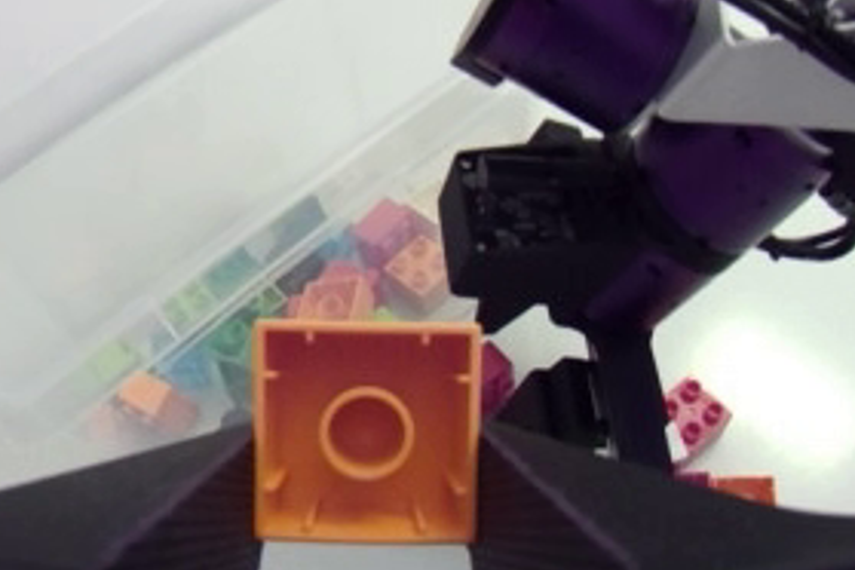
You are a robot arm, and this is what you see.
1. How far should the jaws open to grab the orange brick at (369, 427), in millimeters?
32 mm, roughly.
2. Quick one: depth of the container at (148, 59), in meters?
About 0.343 m.
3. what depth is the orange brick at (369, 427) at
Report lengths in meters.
Approximately 0.099 m.
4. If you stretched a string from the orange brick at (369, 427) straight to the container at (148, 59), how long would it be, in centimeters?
My estimate is 29.7 cm.
